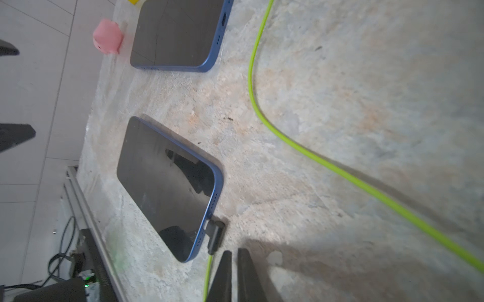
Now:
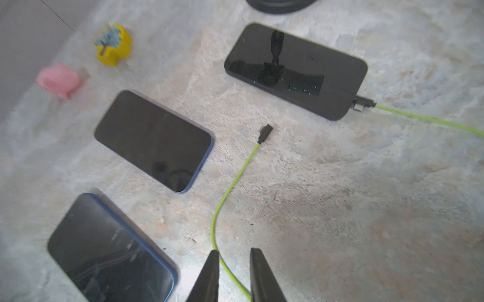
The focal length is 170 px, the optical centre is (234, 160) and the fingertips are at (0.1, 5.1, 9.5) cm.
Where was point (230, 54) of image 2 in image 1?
out of view
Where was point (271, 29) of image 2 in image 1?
out of view
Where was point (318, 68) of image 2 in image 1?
out of view
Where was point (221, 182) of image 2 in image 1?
[254, 24]
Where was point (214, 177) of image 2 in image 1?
[244, 23]
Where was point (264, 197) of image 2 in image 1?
out of view
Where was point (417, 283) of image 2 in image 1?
out of view
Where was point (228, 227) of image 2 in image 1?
[275, 76]
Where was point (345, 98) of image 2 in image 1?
out of view
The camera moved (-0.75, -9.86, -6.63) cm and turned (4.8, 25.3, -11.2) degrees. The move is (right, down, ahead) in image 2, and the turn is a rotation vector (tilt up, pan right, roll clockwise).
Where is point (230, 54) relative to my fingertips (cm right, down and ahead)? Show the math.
Same point in image 1: out of view, so can't triangulate
Depth ≈ 21.2 cm
Right of the camera ≈ -0.5 cm
Down from the camera ≈ -12.3 cm
From the fingertips = (right, down, depth) − fingertips = (-0.5, -12.3, 21.2) − (0.1, 5.1, 9.5) = (-0.6, -17.4, 11.7) cm
Would the fingertips close on that exact spot? no
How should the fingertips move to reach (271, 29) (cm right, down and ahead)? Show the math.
Same point in image 1: out of view, so can't triangulate
Depth ≈ 21.1 cm
Right of the camera ≈ 4.6 cm
Down from the camera ≈ -15.2 cm
From the fingertips = (right, down, depth) − fingertips = (4.6, -15.2, 21.1) − (0.1, 5.1, 9.5) = (4.5, -20.3, 11.6) cm
Would the fingertips close on that exact spot? no
